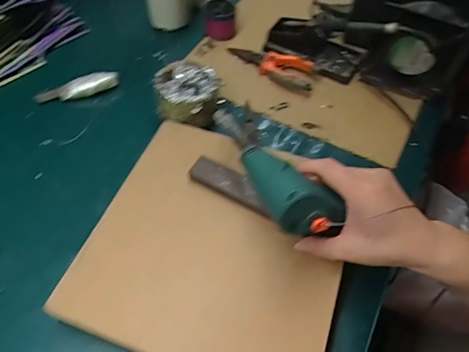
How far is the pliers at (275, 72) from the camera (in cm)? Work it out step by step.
Edges: (228, 52), (314, 69)
True size parallel to the image plane ≈ 14.0 cm
Size in the image = √((314 − 228)² + (69 − 52)²) = 88 px
Focal length ≈ 380 px
Depth = focal length × true size / size in the image = 380 × 14.0 / 88 = 60.5 cm
